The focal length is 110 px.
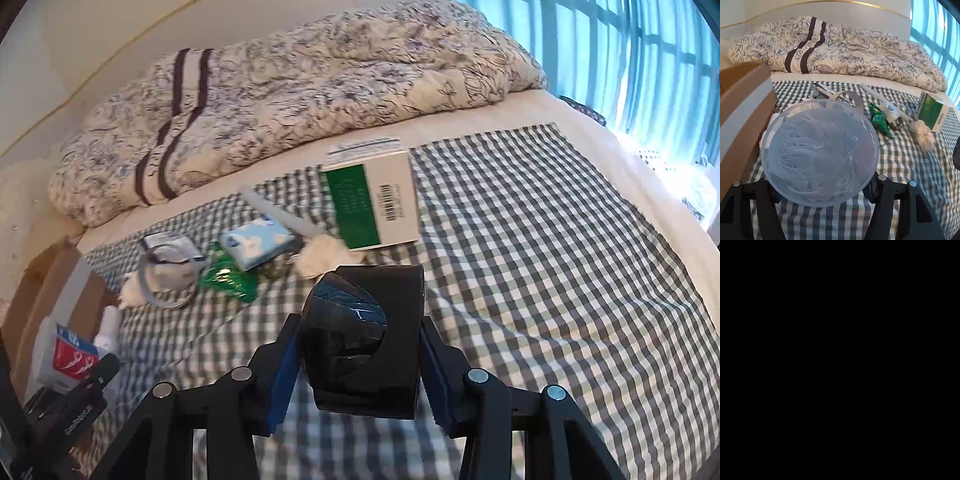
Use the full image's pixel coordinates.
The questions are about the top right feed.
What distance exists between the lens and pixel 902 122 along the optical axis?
291 mm

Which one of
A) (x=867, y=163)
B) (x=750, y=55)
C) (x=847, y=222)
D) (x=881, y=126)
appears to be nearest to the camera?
(x=867, y=163)

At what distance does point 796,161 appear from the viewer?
2.65 inches

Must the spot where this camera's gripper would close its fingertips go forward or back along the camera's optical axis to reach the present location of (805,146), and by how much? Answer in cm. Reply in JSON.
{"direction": "back", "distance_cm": 5.5}

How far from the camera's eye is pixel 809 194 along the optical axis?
59 mm

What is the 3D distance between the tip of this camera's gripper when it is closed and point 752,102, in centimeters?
14.7

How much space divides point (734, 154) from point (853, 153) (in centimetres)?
15.8

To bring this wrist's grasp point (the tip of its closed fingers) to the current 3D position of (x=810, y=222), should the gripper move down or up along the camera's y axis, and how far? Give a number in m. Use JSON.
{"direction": "down", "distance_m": 0.106}

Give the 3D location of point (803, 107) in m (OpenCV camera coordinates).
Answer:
(-0.027, -0.010, 0.081)

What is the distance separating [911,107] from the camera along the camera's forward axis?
346 mm

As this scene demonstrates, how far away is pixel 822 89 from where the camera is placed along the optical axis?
0.256m

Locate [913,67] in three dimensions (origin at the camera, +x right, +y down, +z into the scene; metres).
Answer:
(0.424, -0.296, 0.490)

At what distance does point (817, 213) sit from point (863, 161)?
129 millimetres

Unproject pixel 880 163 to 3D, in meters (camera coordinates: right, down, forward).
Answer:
(0.080, 0.079, 0.196)

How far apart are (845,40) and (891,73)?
17.57 inches

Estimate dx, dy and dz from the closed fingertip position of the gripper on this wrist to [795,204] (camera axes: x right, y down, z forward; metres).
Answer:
(-0.046, 0.088, 0.001)

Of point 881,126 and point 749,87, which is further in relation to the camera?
point 881,126

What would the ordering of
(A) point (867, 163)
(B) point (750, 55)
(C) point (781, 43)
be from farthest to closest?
(C) point (781, 43)
(B) point (750, 55)
(A) point (867, 163)

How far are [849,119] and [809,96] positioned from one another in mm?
288

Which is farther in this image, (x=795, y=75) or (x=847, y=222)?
(x=795, y=75)

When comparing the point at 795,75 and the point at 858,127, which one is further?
the point at 795,75

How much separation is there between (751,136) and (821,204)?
167 mm

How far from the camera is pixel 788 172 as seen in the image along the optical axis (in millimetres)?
63

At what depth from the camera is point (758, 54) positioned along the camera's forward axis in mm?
488

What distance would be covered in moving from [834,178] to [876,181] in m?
0.035

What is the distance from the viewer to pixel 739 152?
0.114 m

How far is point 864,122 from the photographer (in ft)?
0.270
